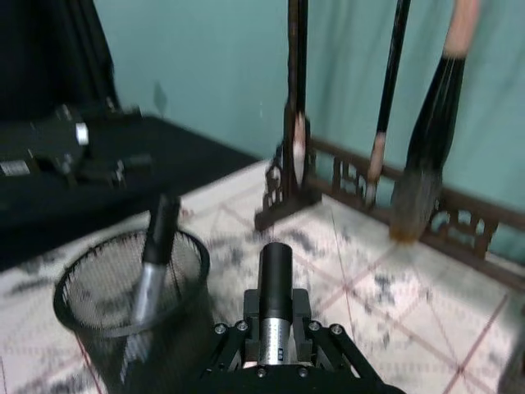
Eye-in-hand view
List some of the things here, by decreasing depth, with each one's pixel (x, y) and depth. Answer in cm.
calligraphy brush: [294, 110]; 31.2 cm
calligraphy brush: [376, 166]; 26.5 cm
dark wooden brush stand: [462, 227]; 24.1 cm
calligraphy brush: [414, 196]; 22.8 cm
black mesh pen holder: [161, 318]; 16.7 cm

